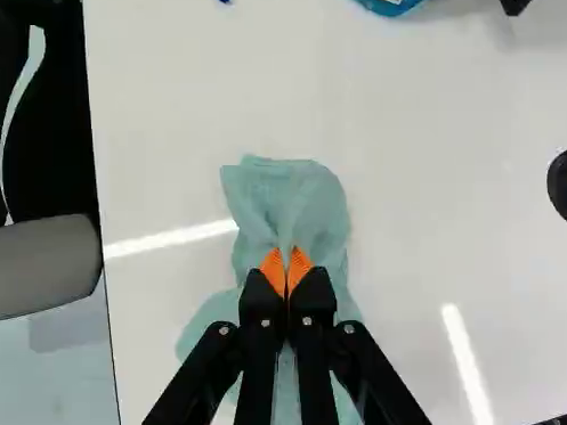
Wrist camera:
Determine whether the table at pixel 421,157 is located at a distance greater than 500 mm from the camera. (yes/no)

no

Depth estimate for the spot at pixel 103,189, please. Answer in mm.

about 302 mm

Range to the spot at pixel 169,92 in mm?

about 319 mm

